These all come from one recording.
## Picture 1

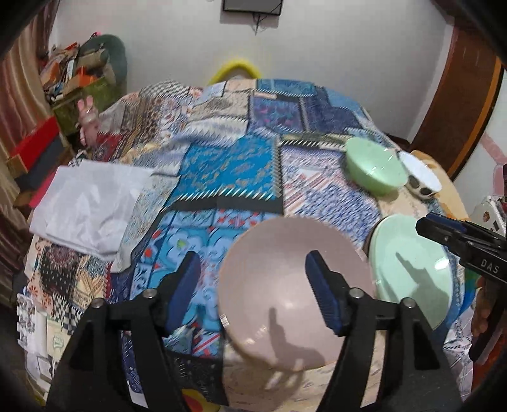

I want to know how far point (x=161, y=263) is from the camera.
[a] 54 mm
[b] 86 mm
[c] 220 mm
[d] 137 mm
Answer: c
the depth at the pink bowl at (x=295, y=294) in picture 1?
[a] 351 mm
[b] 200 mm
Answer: b
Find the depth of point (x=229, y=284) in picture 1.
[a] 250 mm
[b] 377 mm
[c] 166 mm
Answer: c
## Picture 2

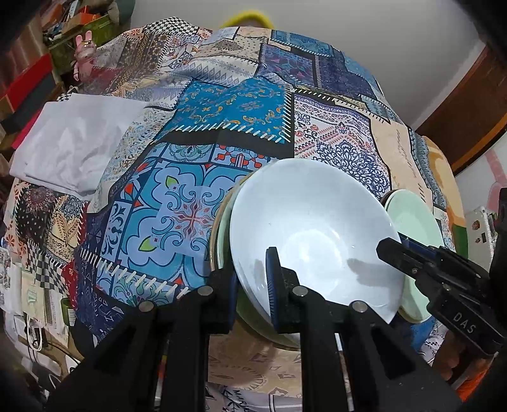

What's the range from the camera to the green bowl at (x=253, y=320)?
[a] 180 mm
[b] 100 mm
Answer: b
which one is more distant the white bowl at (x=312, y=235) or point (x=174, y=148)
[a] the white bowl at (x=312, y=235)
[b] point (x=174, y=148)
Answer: b
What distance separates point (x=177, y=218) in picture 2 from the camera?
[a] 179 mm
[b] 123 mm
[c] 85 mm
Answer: a
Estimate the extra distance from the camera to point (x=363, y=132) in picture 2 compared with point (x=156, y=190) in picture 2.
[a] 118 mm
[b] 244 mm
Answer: a
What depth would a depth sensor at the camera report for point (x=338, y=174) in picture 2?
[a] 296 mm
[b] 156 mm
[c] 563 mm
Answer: b
